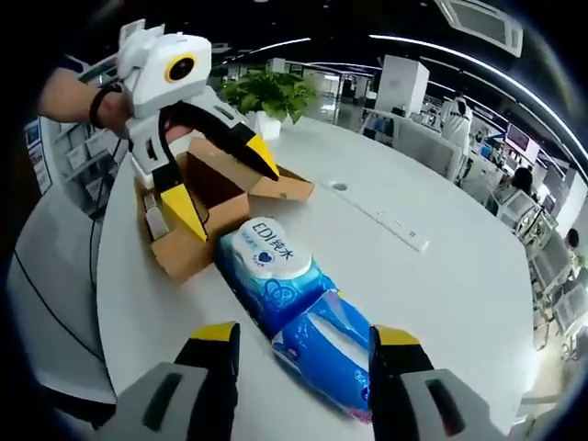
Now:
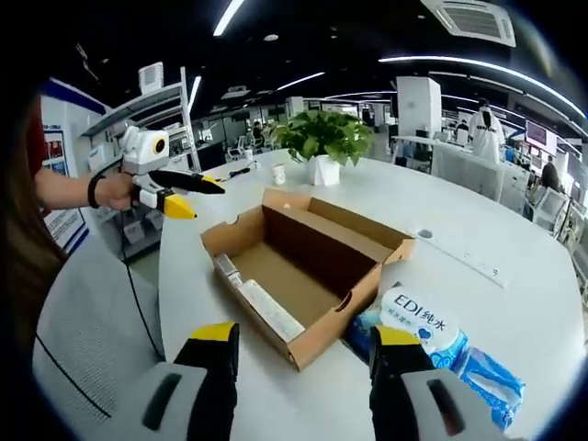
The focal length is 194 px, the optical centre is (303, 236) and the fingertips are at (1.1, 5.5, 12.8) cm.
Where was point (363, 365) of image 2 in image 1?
[226, 286]
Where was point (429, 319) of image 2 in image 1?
[277, 246]
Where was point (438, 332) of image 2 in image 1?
[281, 259]
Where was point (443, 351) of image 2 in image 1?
[283, 280]
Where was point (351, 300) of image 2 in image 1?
[211, 220]
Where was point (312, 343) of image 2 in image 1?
[177, 251]
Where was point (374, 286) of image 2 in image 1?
[242, 215]
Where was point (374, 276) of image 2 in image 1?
[240, 204]
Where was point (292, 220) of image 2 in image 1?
[203, 163]
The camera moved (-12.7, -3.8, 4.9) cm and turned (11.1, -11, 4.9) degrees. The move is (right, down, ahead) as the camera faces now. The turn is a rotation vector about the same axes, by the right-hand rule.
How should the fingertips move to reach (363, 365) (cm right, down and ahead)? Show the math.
Match in image 1: (226, 286)
Lens distortion: too large to triangulate
Depth by eye ≈ 19.9 cm
Right of the camera ≈ 7.6 cm
Down from the camera ≈ 16.3 cm
Offset = (right, down, depth) - fingertips = (7.6, 16.3, 19.9) - (1.1, 5.5, 12.8) = (6.5, 10.8, 7.1) cm
If I closed now, would that point be between the fingertips? no
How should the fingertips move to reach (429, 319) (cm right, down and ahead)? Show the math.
Match in image 1: (277, 246)
Lens distortion: too large to triangulate
Depth by eye ≈ 17.3 cm
Right of the camera ≈ 14.4 cm
Down from the camera ≈ 9.4 cm
Offset = (right, down, depth) - fingertips = (14.4, 9.4, 17.3) - (1.1, 5.5, 12.8) = (13.3, 3.9, 4.5) cm
If I closed now, would that point be between the fingertips? no
